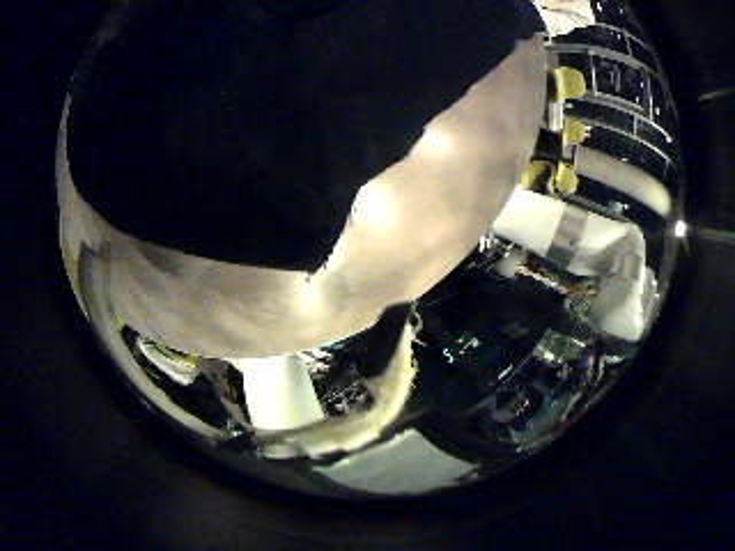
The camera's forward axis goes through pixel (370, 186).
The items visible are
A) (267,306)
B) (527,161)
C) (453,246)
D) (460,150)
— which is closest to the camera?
(267,306)

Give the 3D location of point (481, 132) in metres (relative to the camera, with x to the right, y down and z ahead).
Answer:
(0.078, -0.038, 0.106)

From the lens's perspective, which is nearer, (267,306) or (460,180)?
(267,306)

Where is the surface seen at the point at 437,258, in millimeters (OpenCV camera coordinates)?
(52, 56, 123)

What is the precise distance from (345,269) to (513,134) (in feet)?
0.594

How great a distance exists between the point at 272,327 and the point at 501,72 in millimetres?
247

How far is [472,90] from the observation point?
92 millimetres

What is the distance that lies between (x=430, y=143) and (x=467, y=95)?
44 mm

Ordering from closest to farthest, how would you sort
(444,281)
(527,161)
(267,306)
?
(267,306)
(527,161)
(444,281)

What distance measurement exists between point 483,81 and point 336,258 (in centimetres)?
14.5

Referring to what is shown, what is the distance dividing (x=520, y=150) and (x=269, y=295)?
244 millimetres

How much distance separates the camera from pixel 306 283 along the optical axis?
0.079m

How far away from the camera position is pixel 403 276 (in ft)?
0.363

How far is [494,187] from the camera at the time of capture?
0.441 feet

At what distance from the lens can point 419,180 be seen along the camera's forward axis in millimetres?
92

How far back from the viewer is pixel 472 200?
0.121 metres

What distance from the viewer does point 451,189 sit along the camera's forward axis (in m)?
0.106

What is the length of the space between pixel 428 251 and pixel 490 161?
0.085 meters

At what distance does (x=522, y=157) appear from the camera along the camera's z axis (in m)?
0.154

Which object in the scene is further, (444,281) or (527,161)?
(444,281)

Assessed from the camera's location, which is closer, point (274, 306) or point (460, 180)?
point (274, 306)

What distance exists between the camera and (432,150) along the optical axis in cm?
9.0

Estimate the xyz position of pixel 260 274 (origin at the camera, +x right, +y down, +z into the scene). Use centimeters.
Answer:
(-5.1, 4.1, 6.7)
